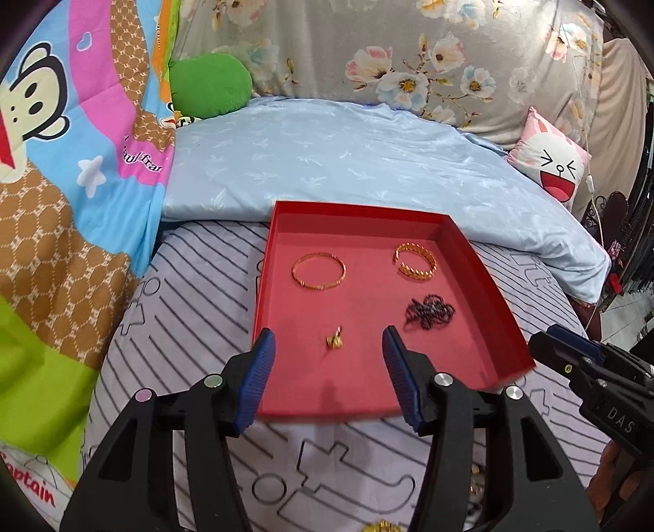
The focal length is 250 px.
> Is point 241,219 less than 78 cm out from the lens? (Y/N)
Y
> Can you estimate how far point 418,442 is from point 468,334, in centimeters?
About 13.2 cm
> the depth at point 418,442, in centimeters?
About 15.8 cm
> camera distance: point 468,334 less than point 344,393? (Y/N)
N
